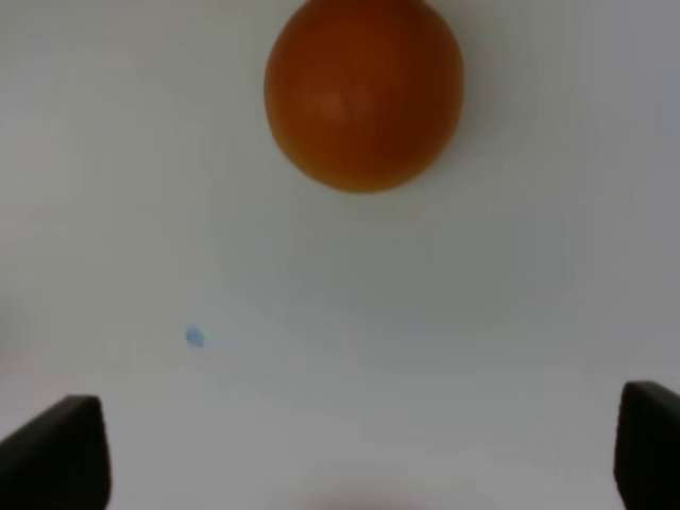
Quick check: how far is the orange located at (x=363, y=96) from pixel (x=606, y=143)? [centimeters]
10.3 cm
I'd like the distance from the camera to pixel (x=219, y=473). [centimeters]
25.9 cm
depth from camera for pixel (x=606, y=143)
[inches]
9.5 in
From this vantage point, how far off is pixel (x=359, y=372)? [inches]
9.9 in
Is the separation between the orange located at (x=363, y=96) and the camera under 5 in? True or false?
false
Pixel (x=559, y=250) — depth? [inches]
9.6 in
